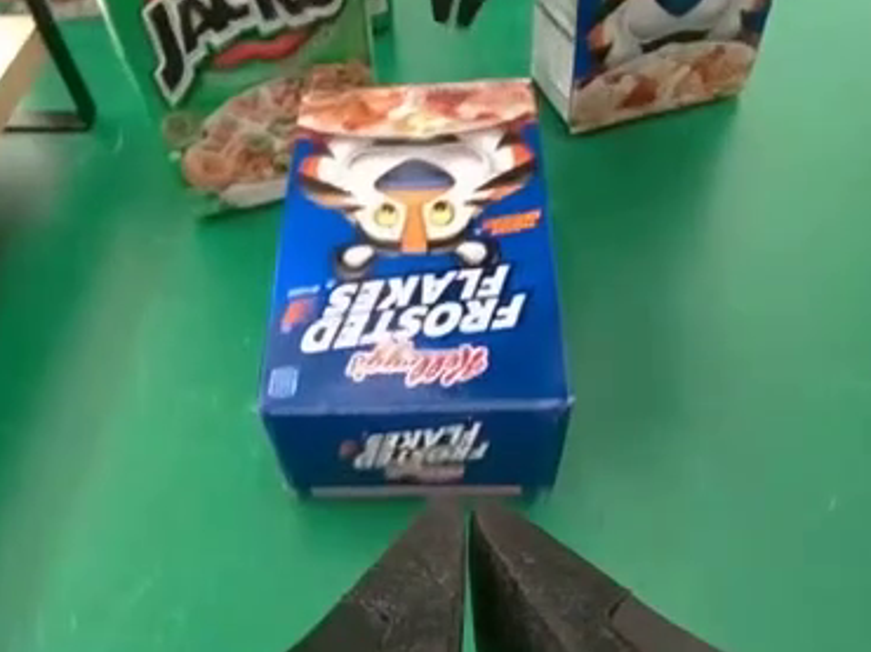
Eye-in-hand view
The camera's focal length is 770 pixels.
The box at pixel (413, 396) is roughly 2.7 inches across.
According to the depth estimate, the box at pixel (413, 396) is 6.7 inches from the camera.
